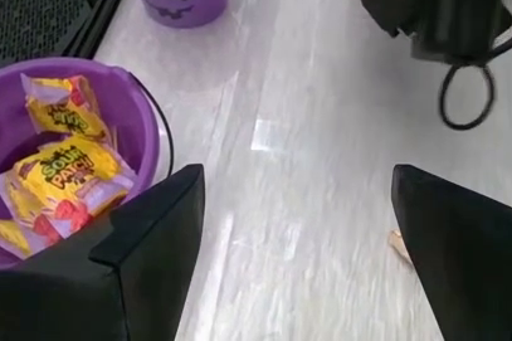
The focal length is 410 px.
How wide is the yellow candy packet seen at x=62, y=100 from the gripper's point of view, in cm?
6.0

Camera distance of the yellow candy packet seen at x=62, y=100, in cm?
31.6

